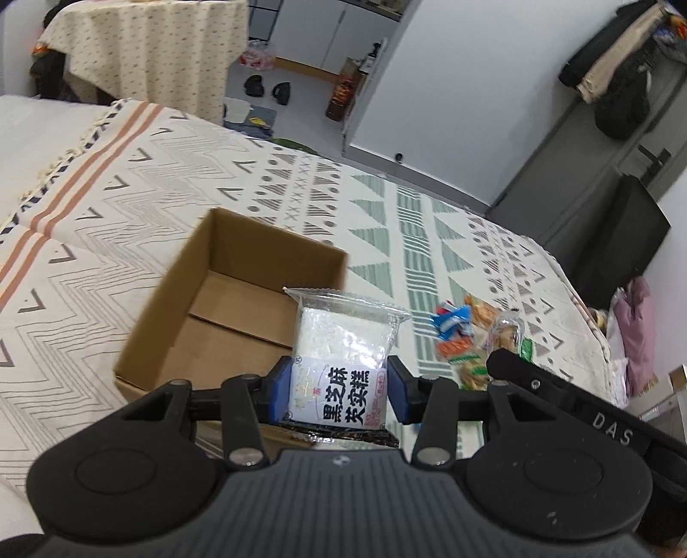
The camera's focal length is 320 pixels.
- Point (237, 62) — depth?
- I'd estimate 1.915 meters.
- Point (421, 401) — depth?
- I'd estimate 0.100 meters.
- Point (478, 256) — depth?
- I'd estimate 0.595 meters.
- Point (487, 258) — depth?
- I'd estimate 0.604 meters.
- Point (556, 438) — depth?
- I'd estimate 0.056 meters.
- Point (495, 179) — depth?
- I'd estimate 1.571 meters.
